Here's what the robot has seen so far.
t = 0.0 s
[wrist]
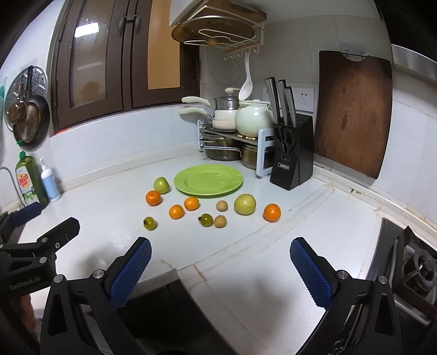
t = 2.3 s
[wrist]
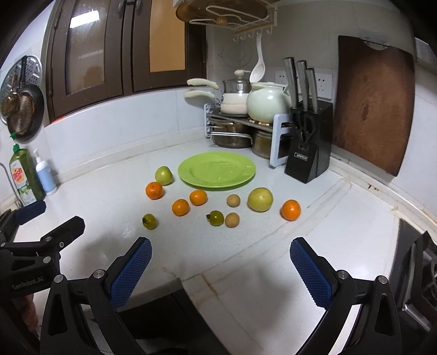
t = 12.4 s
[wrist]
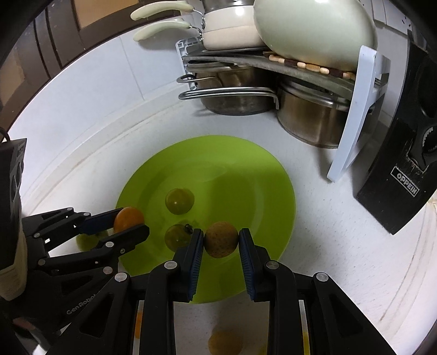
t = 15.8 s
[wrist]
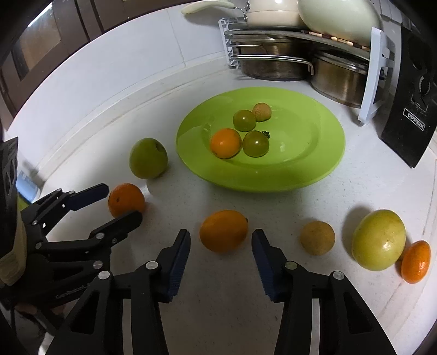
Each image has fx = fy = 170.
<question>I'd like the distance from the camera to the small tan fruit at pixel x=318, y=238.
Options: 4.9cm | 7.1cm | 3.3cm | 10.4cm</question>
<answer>10.4cm</answer>
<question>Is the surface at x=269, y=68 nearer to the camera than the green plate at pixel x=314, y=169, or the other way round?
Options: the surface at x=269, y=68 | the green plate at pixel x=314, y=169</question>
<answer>the green plate at pixel x=314, y=169</answer>
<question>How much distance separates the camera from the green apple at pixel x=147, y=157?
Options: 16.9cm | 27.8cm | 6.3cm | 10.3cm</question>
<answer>16.9cm</answer>
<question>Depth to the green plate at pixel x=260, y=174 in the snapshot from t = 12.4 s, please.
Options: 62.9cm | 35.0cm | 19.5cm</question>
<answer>19.5cm</answer>
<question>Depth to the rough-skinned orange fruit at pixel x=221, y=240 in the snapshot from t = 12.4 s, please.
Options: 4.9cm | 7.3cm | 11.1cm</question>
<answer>11.1cm</answer>
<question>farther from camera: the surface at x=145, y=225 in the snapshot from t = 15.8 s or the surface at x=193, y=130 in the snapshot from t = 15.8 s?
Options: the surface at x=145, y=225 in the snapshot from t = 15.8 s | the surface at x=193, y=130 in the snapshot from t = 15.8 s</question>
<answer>the surface at x=193, y=130 in the snapshot from t = 15.8 s</answer>
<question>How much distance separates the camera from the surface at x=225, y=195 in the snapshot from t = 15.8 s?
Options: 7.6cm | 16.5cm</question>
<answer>16.5cm</answer>
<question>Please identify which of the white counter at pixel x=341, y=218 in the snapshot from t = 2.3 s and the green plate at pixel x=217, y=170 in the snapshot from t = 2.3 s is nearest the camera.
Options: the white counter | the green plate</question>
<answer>the white counter</answer>
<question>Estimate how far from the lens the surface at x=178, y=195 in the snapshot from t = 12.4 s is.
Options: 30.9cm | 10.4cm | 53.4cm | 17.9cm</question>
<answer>17.9cm</answer>
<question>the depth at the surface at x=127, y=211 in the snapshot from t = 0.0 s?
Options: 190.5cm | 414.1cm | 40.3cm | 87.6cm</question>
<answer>40.3cm</answer>
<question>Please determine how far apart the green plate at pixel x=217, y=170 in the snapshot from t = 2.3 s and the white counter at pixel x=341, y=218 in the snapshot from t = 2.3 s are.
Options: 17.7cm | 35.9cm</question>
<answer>35.9cm</answer>
